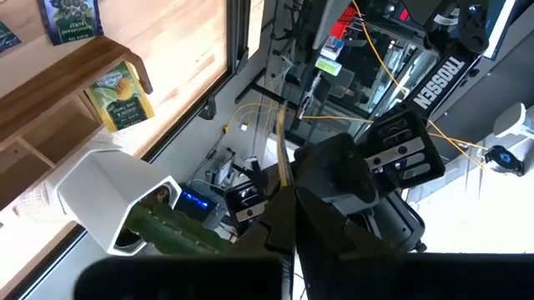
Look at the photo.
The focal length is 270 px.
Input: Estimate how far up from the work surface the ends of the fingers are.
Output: 325 mm
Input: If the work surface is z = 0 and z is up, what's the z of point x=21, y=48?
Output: 0 mm
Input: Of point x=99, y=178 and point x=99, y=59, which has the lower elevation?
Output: point x=99, y=59
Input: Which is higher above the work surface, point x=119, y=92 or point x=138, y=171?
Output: point x=138, y=171
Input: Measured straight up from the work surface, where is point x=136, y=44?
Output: 0 mm
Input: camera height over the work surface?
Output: 323 mm
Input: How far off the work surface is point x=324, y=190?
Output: 339 mm
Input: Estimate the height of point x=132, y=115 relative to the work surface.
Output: 69 mm
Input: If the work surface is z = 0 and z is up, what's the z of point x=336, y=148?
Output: 335 mm
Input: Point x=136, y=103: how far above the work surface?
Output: 66 mm
